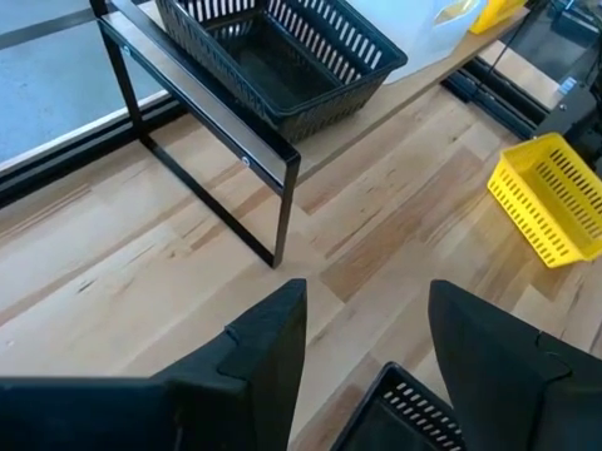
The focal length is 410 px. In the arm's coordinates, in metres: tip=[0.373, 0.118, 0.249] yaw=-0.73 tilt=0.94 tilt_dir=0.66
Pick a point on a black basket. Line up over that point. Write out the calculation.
Black basket: pixel (299, 55)
Spot straight below the gripper: (273, 423)
Offset right in the picture ~ -0.019 m (measured parallel to the ground, though from here the point appears right of the landing spot)
Offset up in the picture ~ 0.247 m
Picture right, in the arm's axes = (cos(yaw), sin(yaw)) = (cos(-0.73), sin(-0.73)) = (0.745, -0.667)
Picture up, in the arm's axes = (-sin(yaw), cos(yaw)) = (0.667, 0.745)
Move = offset right * picture right + offset up * picture up = -0.019 * (0.745, -0.667) + 0.247 * (0.667, 0.745) = (0.151, 0.197) m
Target = tip + move = (0.373, 0.118) + (0.151, 0.197) = (0.524, 0.315) m
Length of the move = sqrt(0.151**2 + 0.197**2) = 0.248 m
Already lined up (within 0.02 m)? 0.248 >= 0.02, so no
